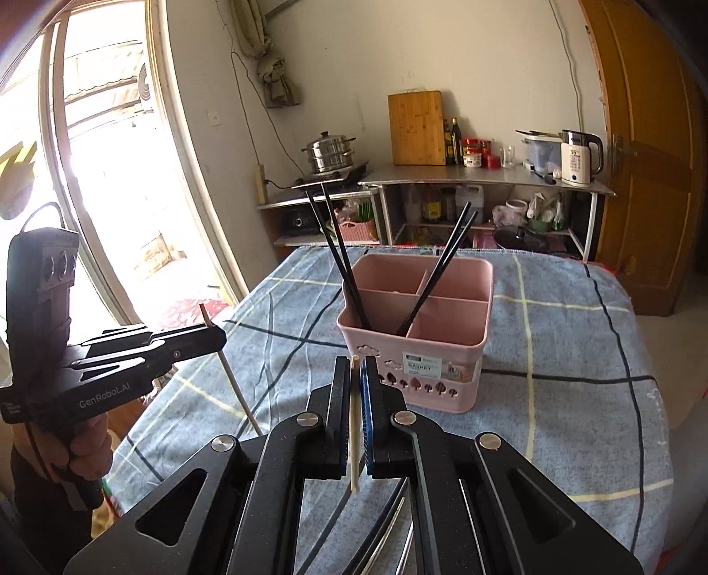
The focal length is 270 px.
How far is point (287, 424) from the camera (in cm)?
7.4
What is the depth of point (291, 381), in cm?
35.4
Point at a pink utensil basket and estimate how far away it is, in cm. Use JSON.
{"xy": [433, 364], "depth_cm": 24.1}
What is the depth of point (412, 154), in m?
1.341
